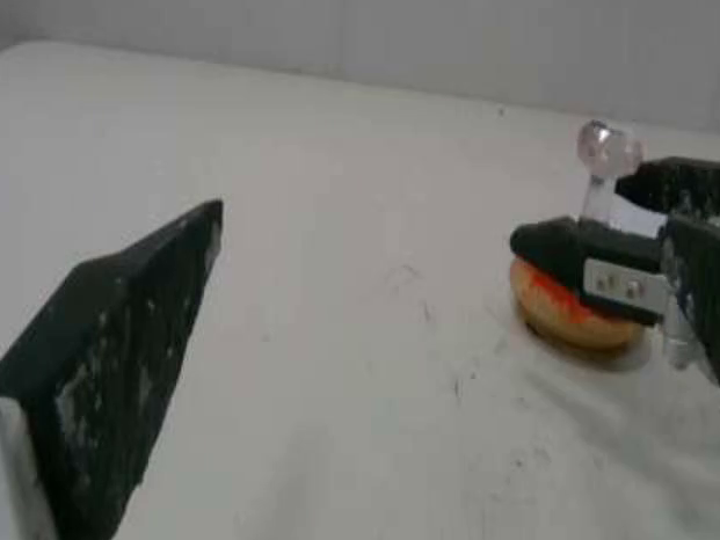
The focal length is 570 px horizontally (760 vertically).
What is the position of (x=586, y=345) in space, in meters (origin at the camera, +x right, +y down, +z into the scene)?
(0.123, 0.031, 0.301)

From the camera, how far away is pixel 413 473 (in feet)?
0.775

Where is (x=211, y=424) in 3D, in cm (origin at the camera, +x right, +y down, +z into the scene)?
(-6.4, 5.0, 25.3)

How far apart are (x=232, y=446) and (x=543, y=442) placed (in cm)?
13.6

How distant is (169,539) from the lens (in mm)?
209

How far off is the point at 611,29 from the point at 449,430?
46.5cm

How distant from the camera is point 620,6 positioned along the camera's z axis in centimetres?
56.4

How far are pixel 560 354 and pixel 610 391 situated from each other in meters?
0.030

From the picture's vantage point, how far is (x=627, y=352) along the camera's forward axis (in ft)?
0.998

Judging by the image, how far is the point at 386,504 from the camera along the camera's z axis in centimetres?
22.5

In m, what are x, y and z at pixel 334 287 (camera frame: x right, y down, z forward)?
(-0.015, 0.008, 0.342)

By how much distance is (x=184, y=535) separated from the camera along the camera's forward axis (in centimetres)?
21.0

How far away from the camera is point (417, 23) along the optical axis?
0.620 meters

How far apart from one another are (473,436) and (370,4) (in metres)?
0.457

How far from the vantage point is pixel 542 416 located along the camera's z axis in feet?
0.869

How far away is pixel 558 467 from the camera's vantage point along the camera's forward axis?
0.796 feet
